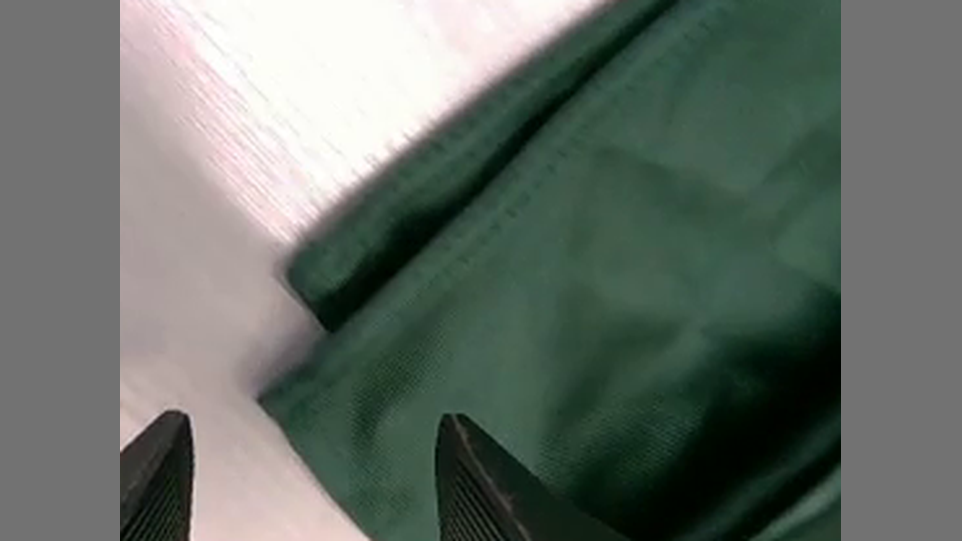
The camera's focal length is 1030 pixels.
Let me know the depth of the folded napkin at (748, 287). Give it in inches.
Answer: About 7.9 inches from the camera.
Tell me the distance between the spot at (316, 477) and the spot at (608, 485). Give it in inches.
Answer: approx 2.4 inches
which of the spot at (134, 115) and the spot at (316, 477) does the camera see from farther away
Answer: The spot at (316, 477), I'd say.
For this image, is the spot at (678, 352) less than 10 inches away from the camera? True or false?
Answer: True
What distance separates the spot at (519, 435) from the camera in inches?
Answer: About 7.5 inches from the camera.
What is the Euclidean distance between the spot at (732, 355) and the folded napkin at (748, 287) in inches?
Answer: That's roughly 0.5 inches.
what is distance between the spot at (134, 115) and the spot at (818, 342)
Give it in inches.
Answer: Around 5.5 inches, point to point.
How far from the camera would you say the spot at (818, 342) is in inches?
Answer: Roughly 8.4 inches from the viewpoint.
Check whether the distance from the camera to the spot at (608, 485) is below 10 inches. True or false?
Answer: True
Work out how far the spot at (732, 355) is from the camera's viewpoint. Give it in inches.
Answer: About 8.1 inches.
